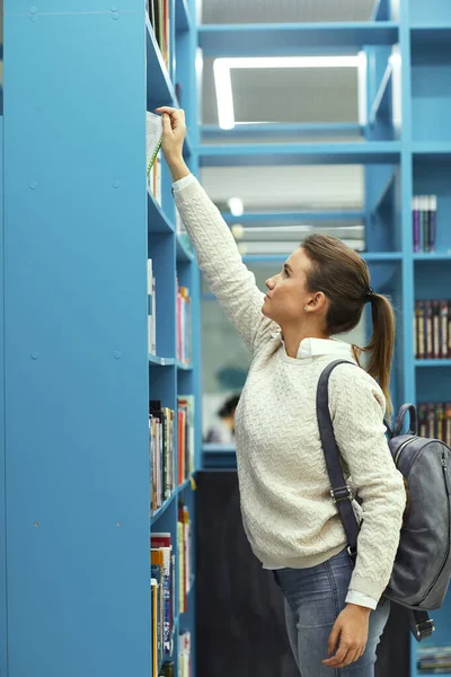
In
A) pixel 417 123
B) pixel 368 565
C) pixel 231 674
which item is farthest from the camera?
pixel 417 123

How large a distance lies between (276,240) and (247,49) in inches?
246

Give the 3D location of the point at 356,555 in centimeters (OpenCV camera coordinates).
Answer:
(25, 42, 171)

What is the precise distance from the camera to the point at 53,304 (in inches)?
79.5

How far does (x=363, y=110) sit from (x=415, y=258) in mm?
1569

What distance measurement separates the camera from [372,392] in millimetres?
1745

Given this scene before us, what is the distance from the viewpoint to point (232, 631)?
3975 millimetres

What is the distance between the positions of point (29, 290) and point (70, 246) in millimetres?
137

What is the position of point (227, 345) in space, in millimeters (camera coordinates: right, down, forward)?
(20, 87, 10461)

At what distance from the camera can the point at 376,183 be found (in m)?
5.30

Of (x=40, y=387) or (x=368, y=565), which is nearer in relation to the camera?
(x=368, y=565)

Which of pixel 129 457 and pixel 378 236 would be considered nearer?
pixel 129 457

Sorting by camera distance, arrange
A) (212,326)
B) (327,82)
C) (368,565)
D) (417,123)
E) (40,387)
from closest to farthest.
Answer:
(368,565) < (40,387) < (417,123) < (327,82) < (212,326)

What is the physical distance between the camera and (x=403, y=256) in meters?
4.19

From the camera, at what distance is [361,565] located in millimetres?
1658

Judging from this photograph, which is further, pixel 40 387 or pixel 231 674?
pixel 231 674

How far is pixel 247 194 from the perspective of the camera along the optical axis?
1099cm

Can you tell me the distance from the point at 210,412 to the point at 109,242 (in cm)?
718

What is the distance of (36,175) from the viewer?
203cm

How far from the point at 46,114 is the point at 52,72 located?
99 millimetres

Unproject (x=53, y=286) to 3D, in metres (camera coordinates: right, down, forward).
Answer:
(-0.39, -0.12, 2.02)

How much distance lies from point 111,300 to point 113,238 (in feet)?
0.47

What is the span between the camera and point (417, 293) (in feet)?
15.5
